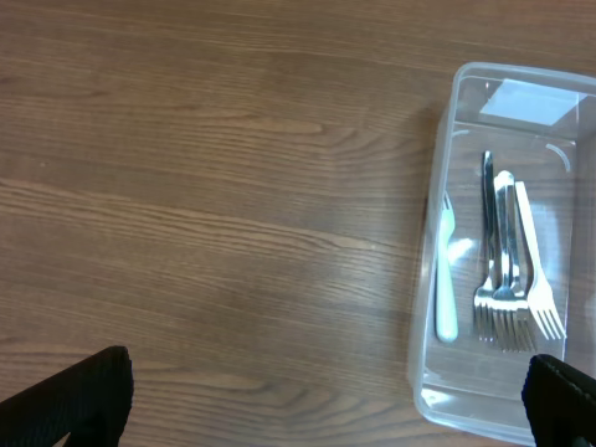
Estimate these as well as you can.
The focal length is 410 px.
L/R of the white fork near [540, 293] w.r.t. gripper: Right.
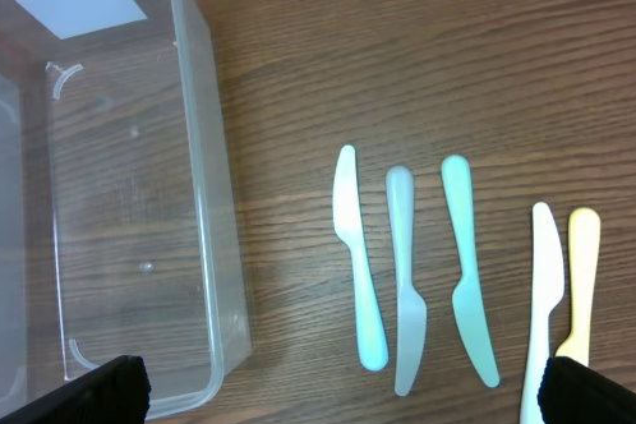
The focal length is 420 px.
L/R of the container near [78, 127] w.r.t. gripper: Left.
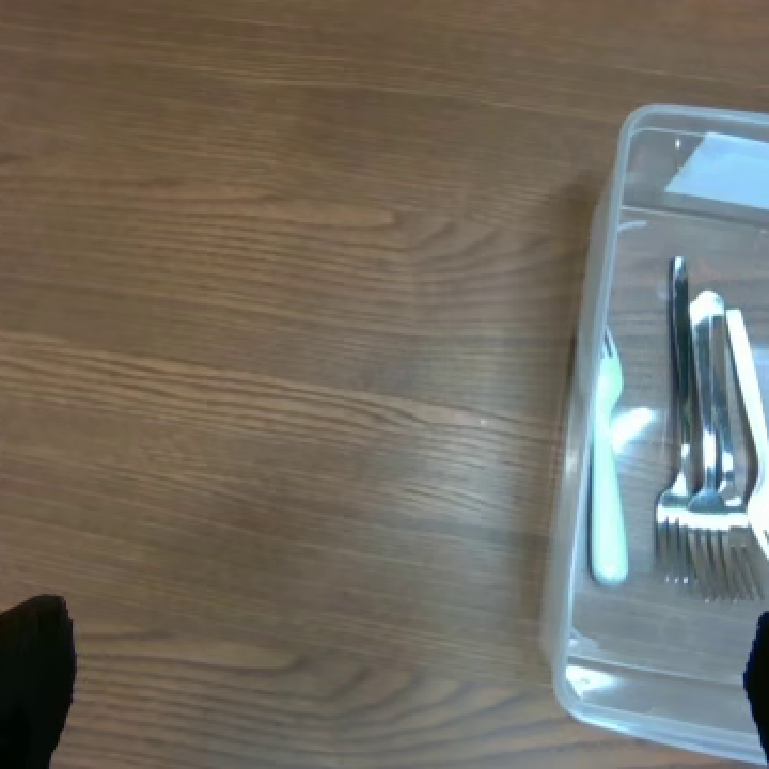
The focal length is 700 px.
L/R of the metal fork near [714, 522] w.r.t. gripper: Right.
